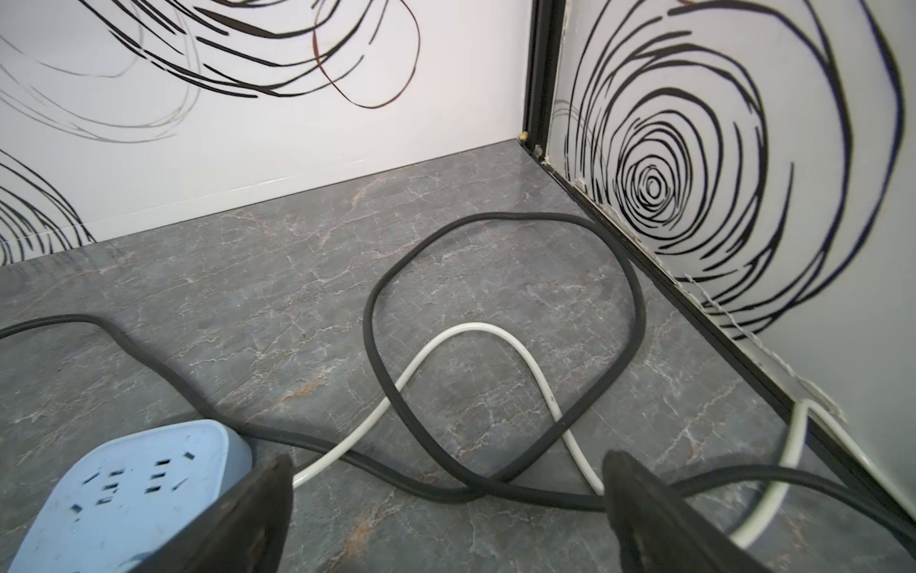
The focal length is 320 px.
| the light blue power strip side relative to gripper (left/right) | left |
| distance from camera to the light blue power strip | 17.2 cm |
